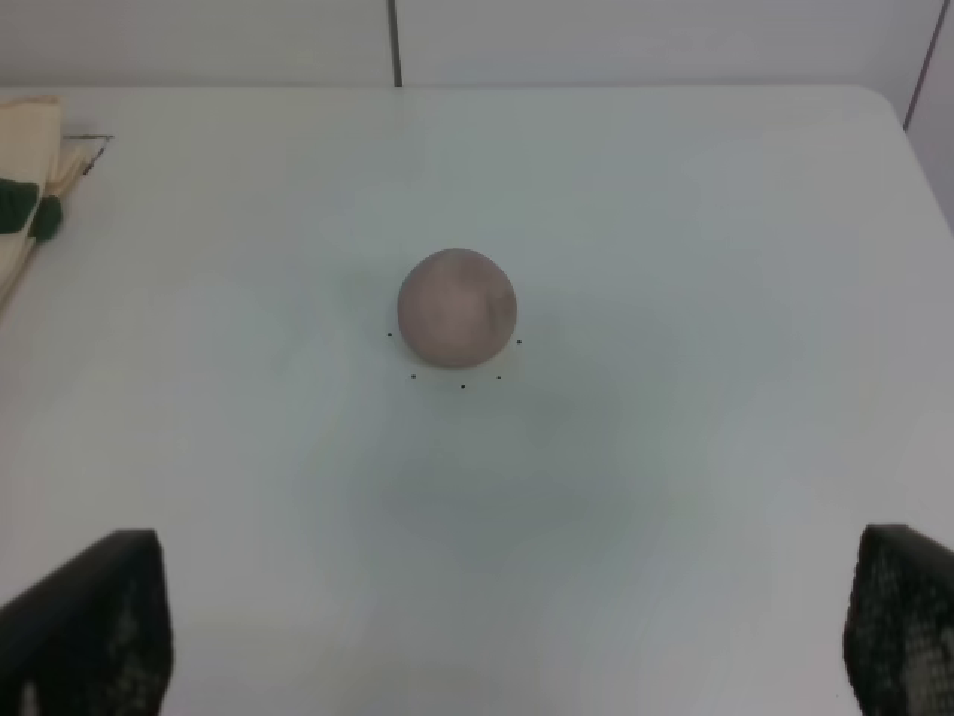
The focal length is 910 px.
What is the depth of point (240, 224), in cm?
59.4
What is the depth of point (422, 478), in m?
0.453
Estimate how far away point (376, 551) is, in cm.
42.5
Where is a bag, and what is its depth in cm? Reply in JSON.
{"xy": [23, 164], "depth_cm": 62.1}
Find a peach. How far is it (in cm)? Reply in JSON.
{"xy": [459, 309], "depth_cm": 47.5}
